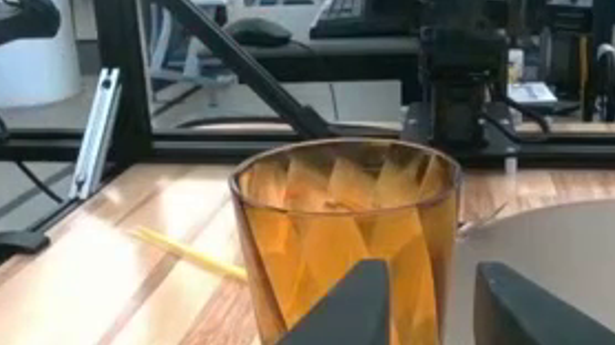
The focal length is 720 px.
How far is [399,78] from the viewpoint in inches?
43.37

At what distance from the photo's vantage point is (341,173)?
0.967ft

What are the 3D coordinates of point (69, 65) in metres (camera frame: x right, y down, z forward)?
(-1.275, -0.581, 4.010)

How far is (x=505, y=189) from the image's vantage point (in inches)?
26.39

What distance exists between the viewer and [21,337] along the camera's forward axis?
0.47m

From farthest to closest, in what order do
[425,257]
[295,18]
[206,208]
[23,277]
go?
[295,18] > [206,208] > [23,277] > [425,257]

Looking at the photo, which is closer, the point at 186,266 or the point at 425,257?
the point at 425,257

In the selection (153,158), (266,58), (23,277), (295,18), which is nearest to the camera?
(23,277)

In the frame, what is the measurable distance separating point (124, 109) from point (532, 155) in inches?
16.83

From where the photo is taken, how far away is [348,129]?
814 mm

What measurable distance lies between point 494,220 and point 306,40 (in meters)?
0.62

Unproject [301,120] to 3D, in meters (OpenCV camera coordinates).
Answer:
(-0.004, -0.054, 0.753)

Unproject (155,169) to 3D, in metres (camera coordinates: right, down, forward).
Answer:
(-0.157, -0.004, 0.775)

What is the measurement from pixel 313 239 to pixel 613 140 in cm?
60.6

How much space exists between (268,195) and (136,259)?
0.32m

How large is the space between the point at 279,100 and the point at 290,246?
0.52m

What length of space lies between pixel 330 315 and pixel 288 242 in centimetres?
15.2

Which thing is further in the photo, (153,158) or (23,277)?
(153,158)

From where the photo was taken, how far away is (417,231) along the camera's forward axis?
0.783 feet

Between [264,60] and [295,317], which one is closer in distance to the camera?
[295,317]

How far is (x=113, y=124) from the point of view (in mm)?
774

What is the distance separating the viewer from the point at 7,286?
0.54 m

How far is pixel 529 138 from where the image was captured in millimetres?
756
